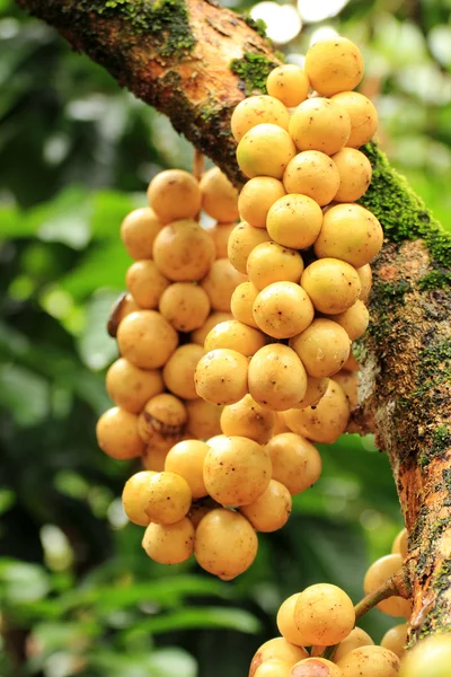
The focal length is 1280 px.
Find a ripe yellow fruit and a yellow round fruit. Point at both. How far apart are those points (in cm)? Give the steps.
Ripe yellow fruit: pixel (350, 235), depth ≈ 60.1 cm
Yellow round fruit: pixel (276, 377), depth ≈ 58.3 cm
Gap in the image plane ≈ 7.5 cm
Depth gap = 60.1 − 58.3 = 1.8 cm
Distance = √(gap in the image plane² + depth gap²) = √(7.5² + 1.8²) = 7.7 cm
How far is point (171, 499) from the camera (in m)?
0.621
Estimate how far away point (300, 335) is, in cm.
59.9
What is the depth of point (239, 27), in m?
0.714
